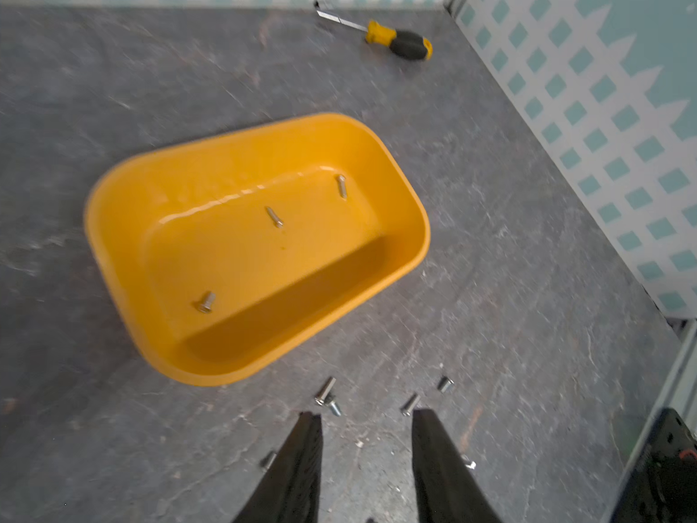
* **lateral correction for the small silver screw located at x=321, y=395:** left
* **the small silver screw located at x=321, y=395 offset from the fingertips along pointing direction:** 0.118 meters
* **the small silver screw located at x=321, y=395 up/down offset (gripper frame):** down 0.125 meters
